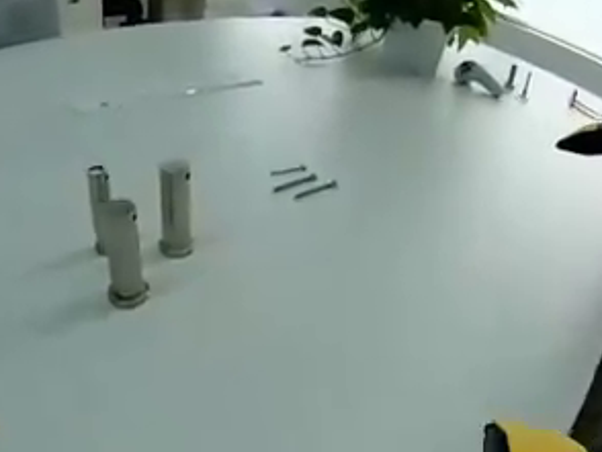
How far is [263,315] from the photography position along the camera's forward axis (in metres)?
0.258

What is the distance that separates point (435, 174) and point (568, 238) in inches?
6.62

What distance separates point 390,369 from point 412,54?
2.551 feet

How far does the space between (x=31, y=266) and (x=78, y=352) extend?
88 millimetres

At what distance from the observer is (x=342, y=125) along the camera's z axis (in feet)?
1.785

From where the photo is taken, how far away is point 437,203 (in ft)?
1.350

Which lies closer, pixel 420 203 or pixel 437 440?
pixel 437 440

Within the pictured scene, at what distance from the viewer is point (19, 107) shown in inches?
19.08

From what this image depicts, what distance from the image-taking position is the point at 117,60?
0.705 meters

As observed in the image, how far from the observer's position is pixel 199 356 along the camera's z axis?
0.225 metres

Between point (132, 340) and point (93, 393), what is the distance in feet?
0.135

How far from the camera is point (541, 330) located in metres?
0.284

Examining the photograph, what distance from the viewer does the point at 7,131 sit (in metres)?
0.420

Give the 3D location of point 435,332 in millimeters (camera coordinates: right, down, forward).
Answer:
(89, 68, 269)

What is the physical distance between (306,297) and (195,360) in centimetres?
8.6

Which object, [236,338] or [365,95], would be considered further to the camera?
[365,95]

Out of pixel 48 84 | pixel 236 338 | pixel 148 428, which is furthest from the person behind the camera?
pixel 48 84

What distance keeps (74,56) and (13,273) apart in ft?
2.124

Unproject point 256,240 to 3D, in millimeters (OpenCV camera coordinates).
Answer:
(-32, 10, 318)

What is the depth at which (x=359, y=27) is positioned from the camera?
0.802 metres

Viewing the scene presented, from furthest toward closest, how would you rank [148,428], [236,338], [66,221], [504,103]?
[504,103] > [66,221] > [236,338] > [148,428]

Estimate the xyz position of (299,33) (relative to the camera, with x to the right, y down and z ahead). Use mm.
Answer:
(12, -519, 1095)

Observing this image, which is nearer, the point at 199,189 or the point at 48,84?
the point at 199,189
